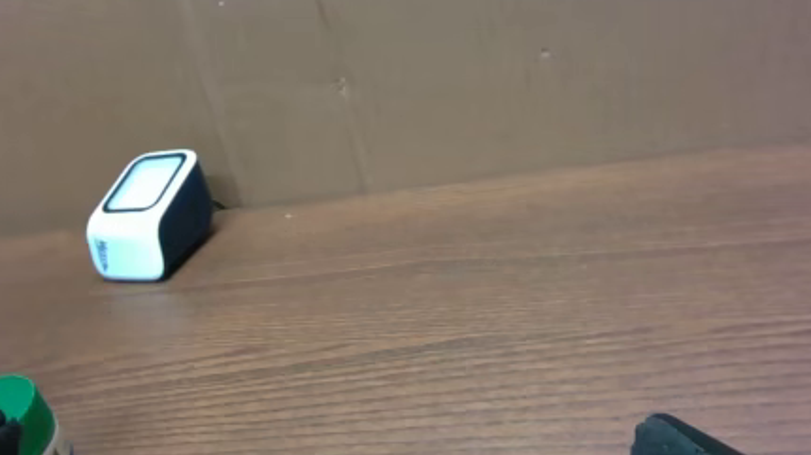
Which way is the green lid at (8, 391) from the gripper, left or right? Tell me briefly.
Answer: My answer: left.
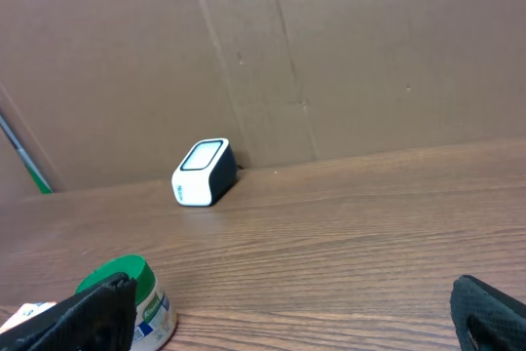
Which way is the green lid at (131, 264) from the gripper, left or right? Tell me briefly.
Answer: My answer: left.
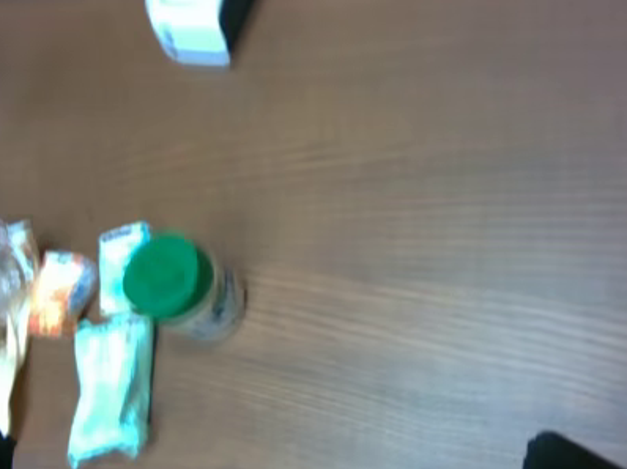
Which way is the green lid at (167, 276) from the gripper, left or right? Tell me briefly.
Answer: My answer: left.
